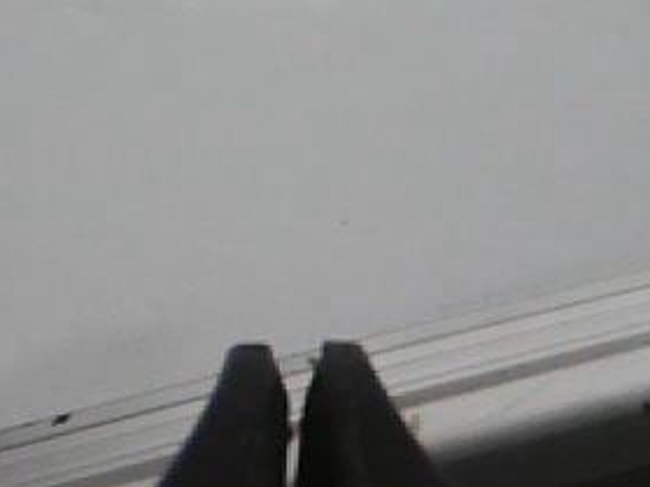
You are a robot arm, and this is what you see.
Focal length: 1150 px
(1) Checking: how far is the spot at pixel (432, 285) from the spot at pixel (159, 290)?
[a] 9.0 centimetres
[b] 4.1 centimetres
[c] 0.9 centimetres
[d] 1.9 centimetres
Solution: [b]
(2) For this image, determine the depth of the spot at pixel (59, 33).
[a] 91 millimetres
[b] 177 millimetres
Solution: [b]
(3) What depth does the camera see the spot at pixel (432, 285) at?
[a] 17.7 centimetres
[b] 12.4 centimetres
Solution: [a]
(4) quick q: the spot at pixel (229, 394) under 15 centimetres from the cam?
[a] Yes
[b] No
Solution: [a]
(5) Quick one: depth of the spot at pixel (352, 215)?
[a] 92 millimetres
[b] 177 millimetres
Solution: [b]
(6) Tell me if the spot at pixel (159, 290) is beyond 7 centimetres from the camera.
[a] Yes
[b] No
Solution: [a]
